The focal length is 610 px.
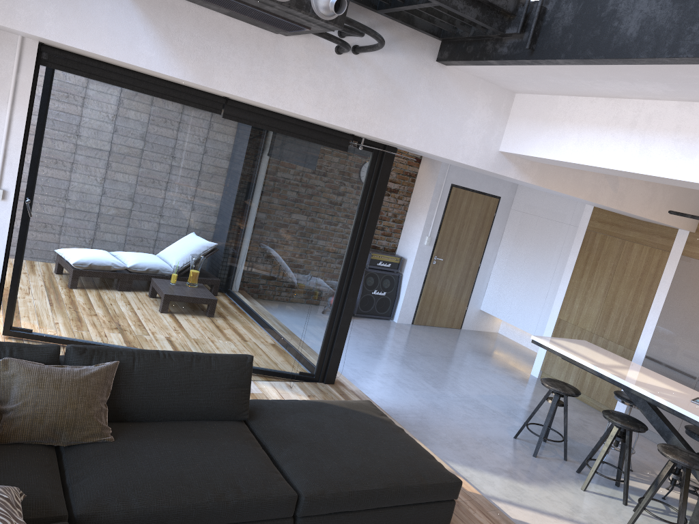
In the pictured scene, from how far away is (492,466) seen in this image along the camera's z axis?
4.87 meters

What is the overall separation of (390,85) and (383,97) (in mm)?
88

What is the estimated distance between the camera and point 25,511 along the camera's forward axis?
85.5 inches

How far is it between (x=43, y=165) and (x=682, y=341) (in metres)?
6.20

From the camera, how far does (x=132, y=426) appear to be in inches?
115

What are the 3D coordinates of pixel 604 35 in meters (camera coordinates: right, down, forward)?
(1.29, -1.19, 3.07)

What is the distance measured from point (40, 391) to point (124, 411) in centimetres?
44

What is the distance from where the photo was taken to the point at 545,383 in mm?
5332

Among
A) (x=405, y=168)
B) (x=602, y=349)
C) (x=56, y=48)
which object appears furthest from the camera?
(x=405, y=168)

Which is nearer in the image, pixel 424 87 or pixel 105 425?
pixel 105 425

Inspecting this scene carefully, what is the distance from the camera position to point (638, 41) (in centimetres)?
290

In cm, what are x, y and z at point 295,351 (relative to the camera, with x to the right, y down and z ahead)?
(-45, 67, 506)

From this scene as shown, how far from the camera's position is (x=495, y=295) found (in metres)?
9.33

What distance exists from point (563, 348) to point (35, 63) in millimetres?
4716

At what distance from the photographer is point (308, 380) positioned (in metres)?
5.12

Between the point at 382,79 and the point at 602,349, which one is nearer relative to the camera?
the point at 382,79

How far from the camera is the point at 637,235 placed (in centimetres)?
691

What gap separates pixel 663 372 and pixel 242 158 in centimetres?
496

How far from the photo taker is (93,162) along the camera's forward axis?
4.36 meters

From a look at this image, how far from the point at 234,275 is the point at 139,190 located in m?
0.95

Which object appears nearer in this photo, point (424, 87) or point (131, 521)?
point (131, 521)

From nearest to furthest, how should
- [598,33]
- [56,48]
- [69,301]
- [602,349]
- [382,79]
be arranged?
[598,33], [56,48], [382,79], [69,301], [602,349]

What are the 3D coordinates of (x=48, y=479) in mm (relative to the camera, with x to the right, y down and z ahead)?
(-1179, 816, 2373)
